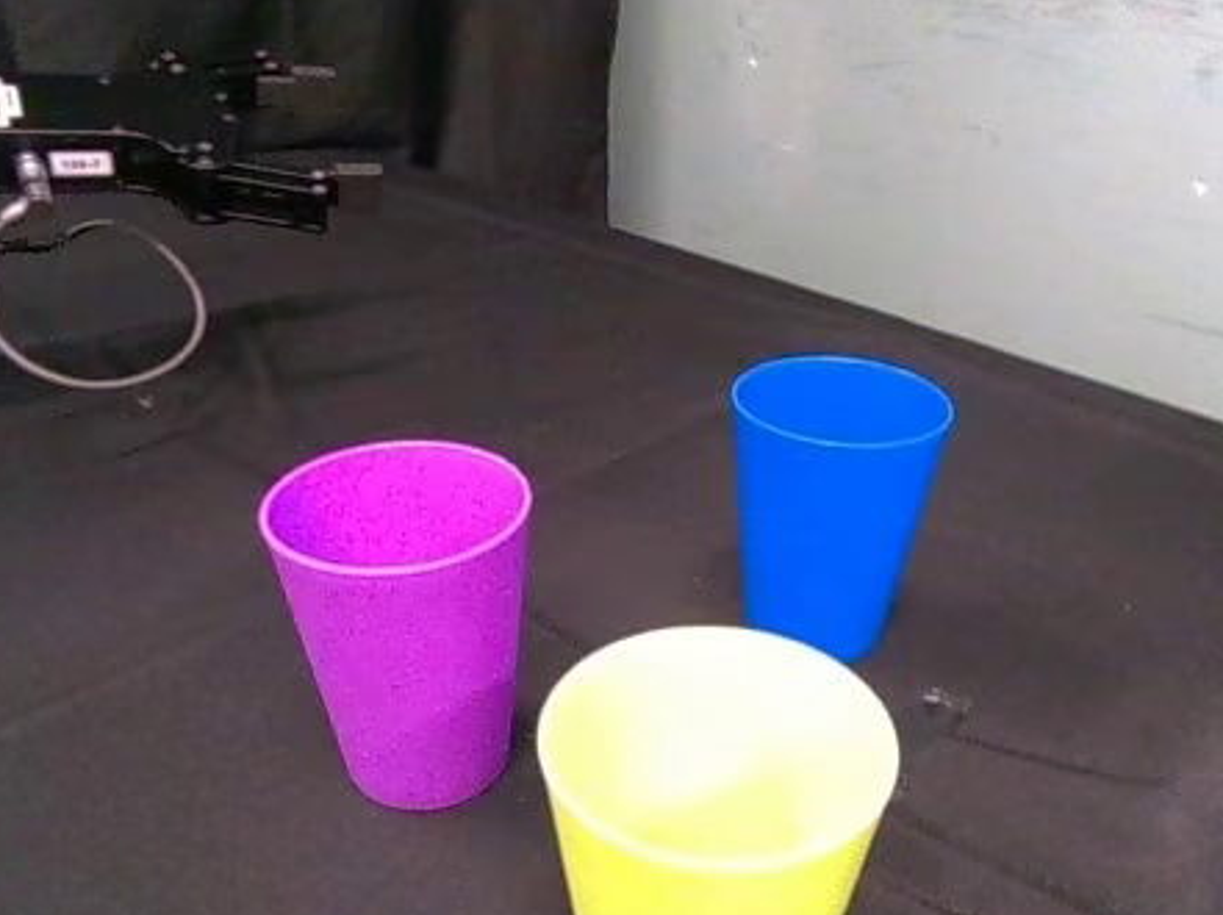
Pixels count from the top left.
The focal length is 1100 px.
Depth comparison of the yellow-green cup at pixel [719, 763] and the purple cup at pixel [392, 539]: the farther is the purple cup.
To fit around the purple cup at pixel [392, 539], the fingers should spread 5.2 cm.
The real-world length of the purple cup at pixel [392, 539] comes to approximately 9.4 cm.
